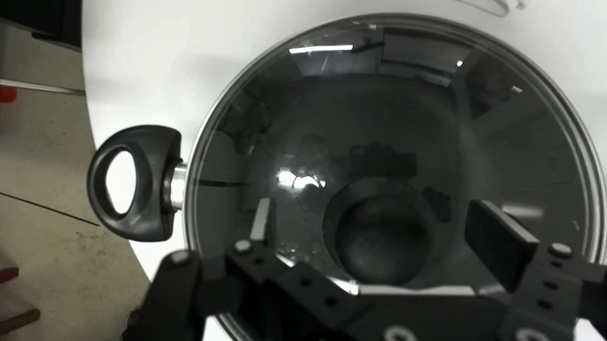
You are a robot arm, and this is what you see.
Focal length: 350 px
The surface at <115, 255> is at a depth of 1107 mm.
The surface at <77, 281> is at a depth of 1132 mm.
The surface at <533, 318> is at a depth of 78 mm.
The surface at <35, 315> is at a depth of 1139 mm.
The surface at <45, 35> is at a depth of 425 mm.
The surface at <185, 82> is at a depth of 331 mm.
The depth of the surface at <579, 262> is 115 mm.
